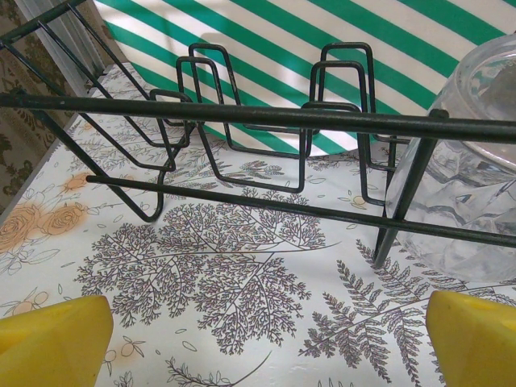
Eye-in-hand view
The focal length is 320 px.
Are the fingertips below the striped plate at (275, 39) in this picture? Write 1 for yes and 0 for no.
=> 1
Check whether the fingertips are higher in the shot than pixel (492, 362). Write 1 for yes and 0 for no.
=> 1
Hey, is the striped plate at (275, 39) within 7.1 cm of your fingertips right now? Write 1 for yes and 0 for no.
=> 0
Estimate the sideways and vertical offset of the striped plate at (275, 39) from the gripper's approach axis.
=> right 0.6 cm; up 7.3 cm
